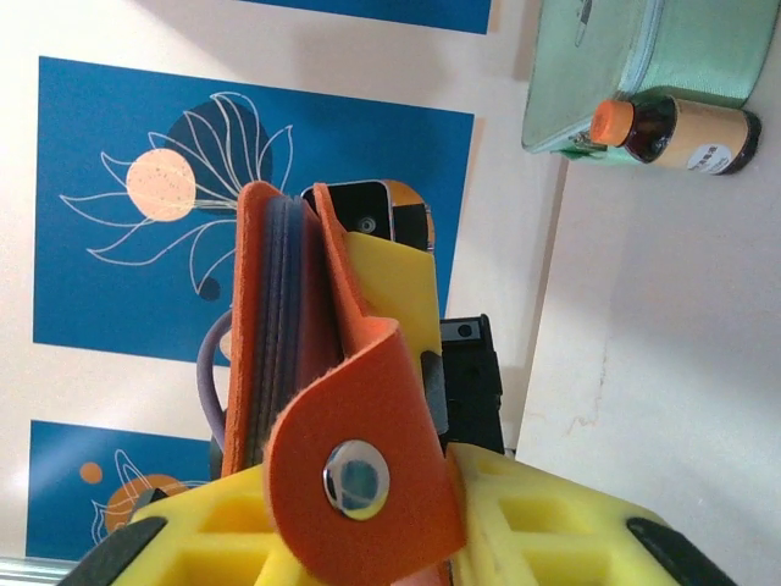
1. Is the breadth of the small brown-capped bottle smaller than 1.9 centimetres?
no
2. How long does the small brown-capped bottle measure from end to end?
10.4 centimetres
3. How far off is the small brown-capped bottle from whoever took this picture?
30.6 centimetres
